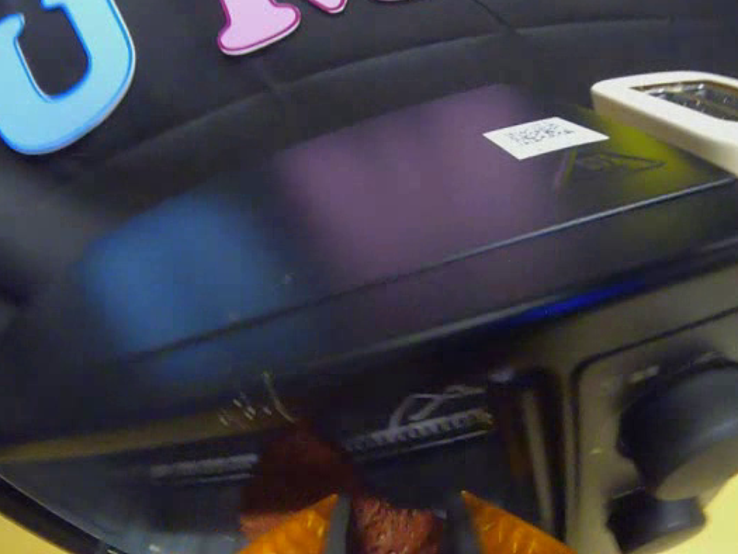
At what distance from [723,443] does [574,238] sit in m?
0.057

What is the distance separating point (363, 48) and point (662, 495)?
60.4 centimetres

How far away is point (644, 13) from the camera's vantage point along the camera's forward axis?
0.483m

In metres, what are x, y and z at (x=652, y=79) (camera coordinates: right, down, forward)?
(0.225, -0.191, 0.288)

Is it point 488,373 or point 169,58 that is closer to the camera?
point 488,373

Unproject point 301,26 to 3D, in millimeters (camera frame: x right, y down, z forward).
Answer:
(-90, -374, 507)

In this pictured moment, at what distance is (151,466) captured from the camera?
0.843ft

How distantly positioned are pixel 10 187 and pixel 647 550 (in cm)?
86.0

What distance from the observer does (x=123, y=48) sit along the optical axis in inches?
19.44

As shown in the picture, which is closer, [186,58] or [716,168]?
[716,168]

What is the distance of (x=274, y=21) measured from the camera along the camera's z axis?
1.645 feet

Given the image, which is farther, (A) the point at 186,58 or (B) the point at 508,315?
(A) the point at 186,58

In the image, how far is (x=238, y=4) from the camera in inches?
19.04

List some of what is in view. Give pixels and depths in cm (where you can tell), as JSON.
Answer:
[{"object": "wire rack", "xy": [418, 429]}, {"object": "toaster oven", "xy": [376, 324], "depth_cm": 7.9}, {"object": "small white sticker", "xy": [546, 137], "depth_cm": 12.8}, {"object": "lowered door", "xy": [94, 506], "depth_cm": 19.9}]

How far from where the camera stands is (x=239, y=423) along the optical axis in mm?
81

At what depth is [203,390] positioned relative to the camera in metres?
0.082

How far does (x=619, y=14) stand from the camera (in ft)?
1.603

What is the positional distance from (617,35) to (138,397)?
0.727 metres
